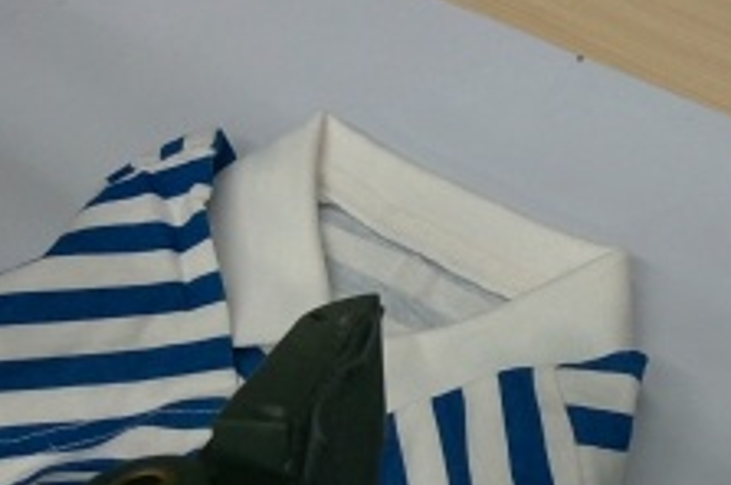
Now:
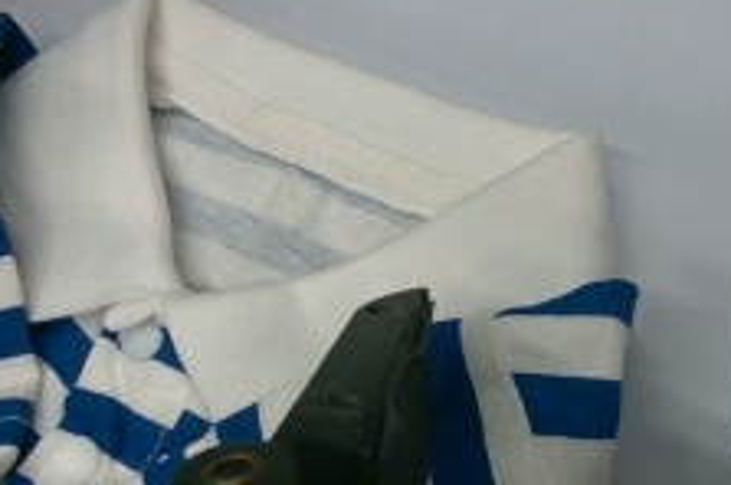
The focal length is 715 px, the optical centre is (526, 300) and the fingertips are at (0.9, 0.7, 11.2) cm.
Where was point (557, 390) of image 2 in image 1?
[593, 418]
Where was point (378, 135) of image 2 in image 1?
[477, 238]
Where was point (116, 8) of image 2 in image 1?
[298, 131]
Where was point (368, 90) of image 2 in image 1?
[471, 204]
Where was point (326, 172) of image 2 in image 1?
[438, 259]
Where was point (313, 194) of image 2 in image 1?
[428, 274]
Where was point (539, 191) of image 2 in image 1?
[586, 287]
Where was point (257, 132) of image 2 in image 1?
[391, 227]
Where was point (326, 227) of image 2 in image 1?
[436, 298]
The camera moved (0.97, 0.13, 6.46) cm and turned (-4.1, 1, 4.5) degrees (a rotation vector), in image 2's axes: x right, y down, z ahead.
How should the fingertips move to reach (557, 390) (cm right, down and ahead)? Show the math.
Same point in image 1: (593, 418)
Lens distortion: small
Without the rotation = (593, 418) rotated by (4.1, -1, -4.5) degrees = (587, 361)
Shift in x = 587 - 557 = 30 px
Pixels from centre = 587 - 526 = 61 px
Depth = (focal length * move right - pixels from centre * move ahead) / shift = (715 * 0.97 - 61 * 6.46) / 30 = (693.55 - 394.06) / 30 = 299.49 / 30 = 10.0 cm
Right of the camera = (x - centre x) * depth / focal length = (557 - 526) * 10.0 / 715 = 0.4 cm
Down from the camera = (y - centre y) * depth / focal length = (390 - 300) * 10.0 / 715 = 1.3 cm
From the fingertips = (right, down, depth) - fingertips = (0.4, 1.3, 10.0) - (0.9, 0.7, 11.2) = (-0.5, 0.6, -1.2) cm
Between the fingers? yes
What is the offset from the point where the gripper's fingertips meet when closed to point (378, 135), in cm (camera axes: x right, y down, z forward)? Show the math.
Same point in image 1: (477, 238)
Lens distortion: small
Without the rotation = (477, 238) rotated by (4.1, -1, -4.5) degrees = (457, 191)
Shift in x = 457 - 378 = 79 px
Pixels from centre = 457 - 526 = -69 px
Depth = (focal length * move right - pixels from centre * move ahead) / shift = (715 * 0.97 - (-69) * 6.46) / 79 = (693.55 - (-445.74)) / 79 = 1139.29 / 79 = 14.4 cm
Right of the camera = (x - centre x) * depth / focal length = (378 - 526) * 14.4 / 715 = -3.0 cm
Down from the camera = (y - centre y) * depth / focal length = (135 - 300) * 14.4 / 715 = -3.3 cm
From the fingertips = (right, down, depth) - fingertips = (-3.0, -3.3, 14.4) - (0.9, 0.7, 11.2) = (-3.9, -4.0, 3.2) cm
Between the fingers? no
